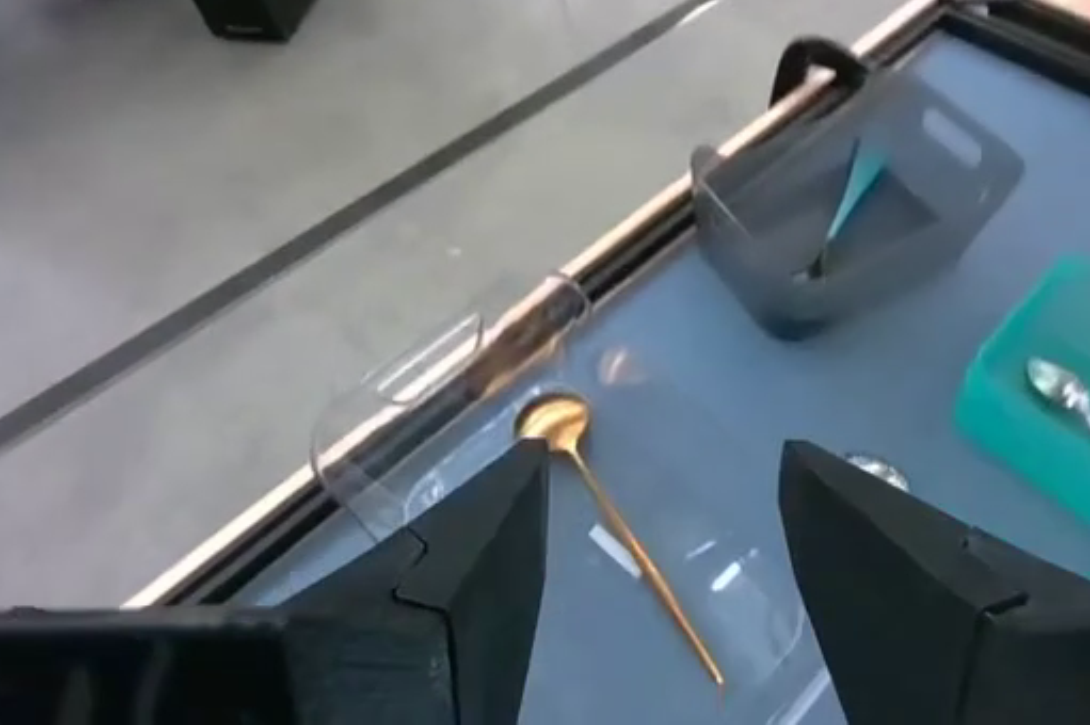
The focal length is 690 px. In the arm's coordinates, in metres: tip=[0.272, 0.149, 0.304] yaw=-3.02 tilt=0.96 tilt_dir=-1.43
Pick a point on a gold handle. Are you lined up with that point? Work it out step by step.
Gold handle: at (585, 472)
Where the gripper would land if lowered vertically: (648, 716)
Offset right in the picture ≈ -0.034 m
Offset up in the picture ≈ 0.135 m
Picture right, in the arm's axes = (cos(yaw), sin(yaw)) = (cos(-3.02), sin(-3.02)) = (-0.993, -0.121)
Picture up, in the arm's axes = (-sin(yaw), cos(yaw)) = (0.121, -0.993)
Move = offset right * picture right + offset up * picture up = -0.034 * (-0.993, -0.121) + 0.135 * (0.121, -0.993) = (0.050, -0.130) m
Goal = tip + move = (0.272, 0.149) + (0.050, -0.130) = (0.322, 0.019) m
Length of the move = sqrt(0.050^2 + (-0.130)^2) = 0.139 m
Lined up (within 0.02 m)? 0.139 >= 0.02, so no
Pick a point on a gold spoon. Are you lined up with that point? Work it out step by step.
Gold spoon: at (557, 416)
Where the gripper would land if lowered vertically: (648, 716)
Offset right in the picture ≈ -0.052 m
Offset up in the picture ≈ 0.172 m
Picture right, in the arm's axes = (cos(yaw), sin(yaw)) = (cos(-3.02), sin(-3.02)) = (-0.993, -0.121)
Picture up, in the arm's axes = (-sin(yaw), cos(yaw)) = (0.121, -0.993)
Move = offset right * picture right + offset up * picture up = -0.052 * (-0.993, -0.121) + 0.172 * (0.121, -0.993) = (0.072, -0.165) m
Goal = tip + move = (0.272, 0.149) + (0.072, -0.165) = (0.344, -0.016) m
Length of the move = sqrt(0.072^2 + (-0.165)^2) = 0.180 m
Lined up (within 0.02 m)? 0.180 >= 0.02, so no
